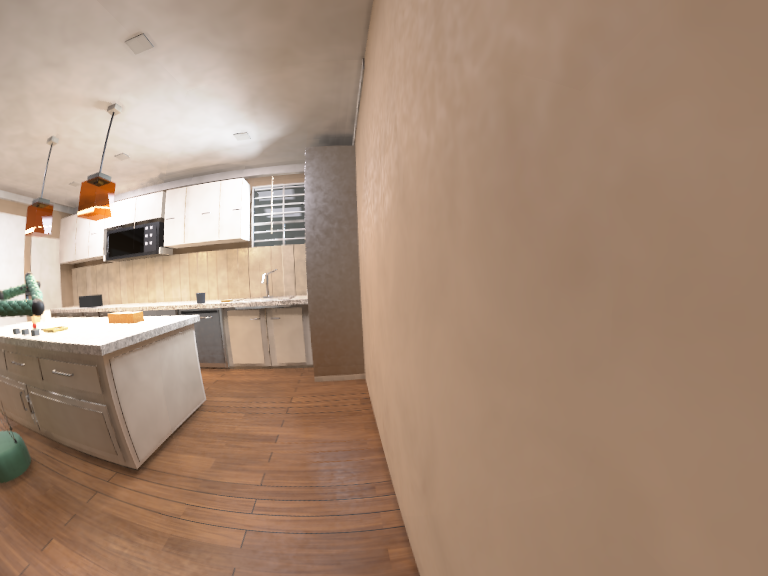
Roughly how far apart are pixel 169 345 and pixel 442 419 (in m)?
2.306

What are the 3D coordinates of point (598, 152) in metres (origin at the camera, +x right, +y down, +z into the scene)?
(0.169, -0.106, 0.168)

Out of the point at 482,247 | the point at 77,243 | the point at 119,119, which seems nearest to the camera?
the point at 482,247

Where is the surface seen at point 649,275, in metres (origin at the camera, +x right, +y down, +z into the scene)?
(0.178, -0.008, 0.138)

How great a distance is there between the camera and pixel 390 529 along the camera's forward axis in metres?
1.076

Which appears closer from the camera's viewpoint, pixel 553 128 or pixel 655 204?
pixel 655 204

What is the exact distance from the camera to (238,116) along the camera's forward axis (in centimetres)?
246.8

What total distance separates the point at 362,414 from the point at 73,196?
618.2 centimetres

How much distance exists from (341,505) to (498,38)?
1840 mm

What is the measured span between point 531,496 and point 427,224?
1.840ft

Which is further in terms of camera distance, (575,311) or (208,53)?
(208,53)

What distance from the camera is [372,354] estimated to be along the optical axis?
87.02 inches

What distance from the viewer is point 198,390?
2.290 meters

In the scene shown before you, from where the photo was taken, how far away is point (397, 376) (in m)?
1.141

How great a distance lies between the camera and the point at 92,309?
295.7 centimetres

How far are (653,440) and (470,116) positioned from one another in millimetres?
450

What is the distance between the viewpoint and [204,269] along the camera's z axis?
12.960ft

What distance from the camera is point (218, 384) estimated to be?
3.000m

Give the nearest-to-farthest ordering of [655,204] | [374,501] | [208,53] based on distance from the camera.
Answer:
[655,204] < [374,501] < [208,53]

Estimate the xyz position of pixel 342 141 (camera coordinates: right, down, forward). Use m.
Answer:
(-0.546, -1.928, 3.478)

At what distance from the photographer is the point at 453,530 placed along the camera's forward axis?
485 mm

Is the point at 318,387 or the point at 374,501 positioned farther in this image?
the point at 318,387

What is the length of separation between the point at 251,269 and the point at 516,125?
14.305 ft
